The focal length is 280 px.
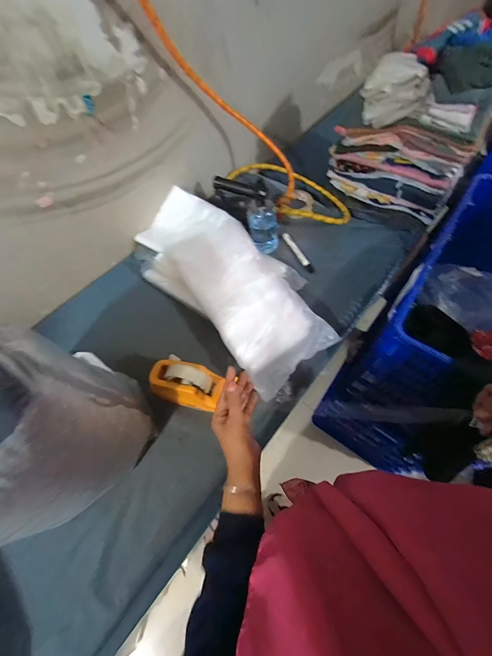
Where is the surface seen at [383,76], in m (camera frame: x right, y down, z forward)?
(0.329, -0.600, 0.675)

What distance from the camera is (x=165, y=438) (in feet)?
1.825

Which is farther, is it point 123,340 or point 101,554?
point 123,340

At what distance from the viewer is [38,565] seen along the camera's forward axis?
0.476 m

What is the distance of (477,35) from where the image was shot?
1.911ft

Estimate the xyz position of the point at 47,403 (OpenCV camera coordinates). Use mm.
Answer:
(-196, 74, 278)

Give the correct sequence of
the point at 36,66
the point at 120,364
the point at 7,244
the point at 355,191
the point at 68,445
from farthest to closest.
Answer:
the point at 355,191, the point at 120,364, the point at 7,244, the point at 36,66, the point at 68,445

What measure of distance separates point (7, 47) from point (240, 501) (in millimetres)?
718

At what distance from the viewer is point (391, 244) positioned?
78.3 cm

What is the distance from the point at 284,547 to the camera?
253 millimetres

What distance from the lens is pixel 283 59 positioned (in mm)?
1066

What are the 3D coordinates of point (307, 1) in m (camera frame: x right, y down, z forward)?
(0.201, -1.068, 0.925)

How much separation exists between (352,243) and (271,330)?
1.262 ft

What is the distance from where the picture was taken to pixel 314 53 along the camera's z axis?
1.039 m

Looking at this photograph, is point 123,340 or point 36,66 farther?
point 123,340

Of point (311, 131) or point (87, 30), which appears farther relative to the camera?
point (311, 131)

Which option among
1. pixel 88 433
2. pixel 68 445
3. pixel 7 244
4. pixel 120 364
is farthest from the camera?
pixel 120 364

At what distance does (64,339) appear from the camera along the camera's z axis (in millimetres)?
686

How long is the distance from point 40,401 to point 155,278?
50.2cm

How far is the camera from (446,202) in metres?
0.800

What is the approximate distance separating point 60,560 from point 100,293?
1.865 ft

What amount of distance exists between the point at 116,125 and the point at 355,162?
653 mm

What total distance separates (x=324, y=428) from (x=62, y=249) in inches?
47.46
